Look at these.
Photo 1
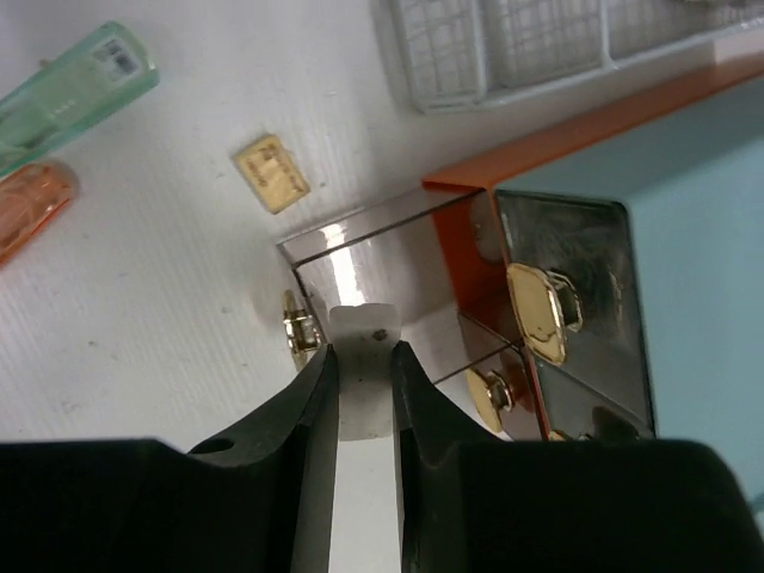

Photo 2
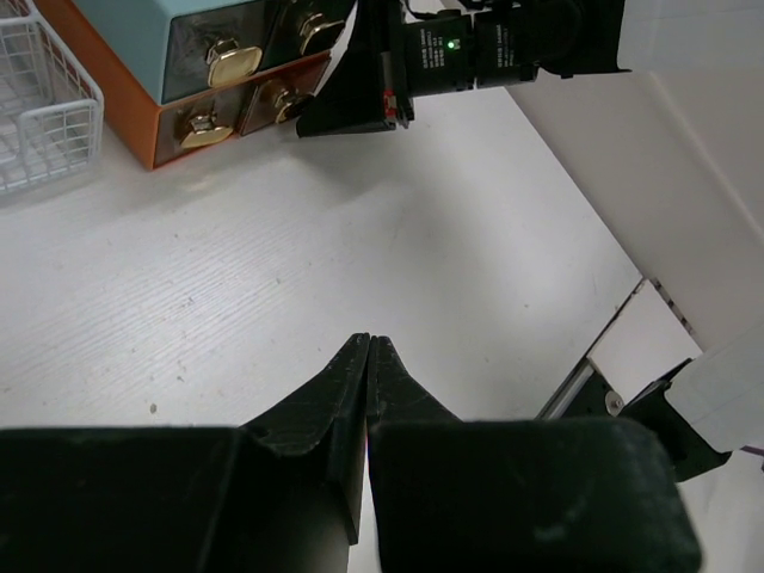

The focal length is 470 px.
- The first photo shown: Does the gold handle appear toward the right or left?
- Right
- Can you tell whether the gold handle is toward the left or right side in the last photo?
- Left
